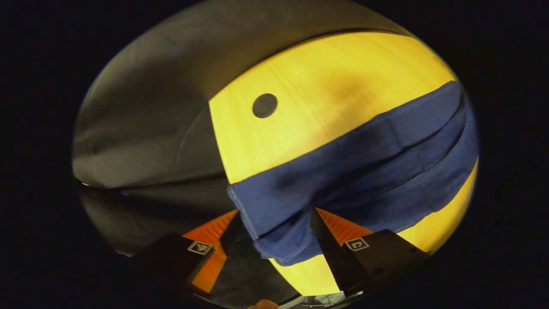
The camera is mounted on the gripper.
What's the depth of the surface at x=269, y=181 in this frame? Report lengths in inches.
~8.2 inches
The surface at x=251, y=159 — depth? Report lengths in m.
~0.225 metres
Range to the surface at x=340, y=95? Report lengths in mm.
~166 millimetres
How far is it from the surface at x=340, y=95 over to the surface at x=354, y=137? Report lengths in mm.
~74 millimetres
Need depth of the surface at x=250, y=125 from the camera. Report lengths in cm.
~22.8 centimetres
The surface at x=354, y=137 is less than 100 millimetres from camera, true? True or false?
false
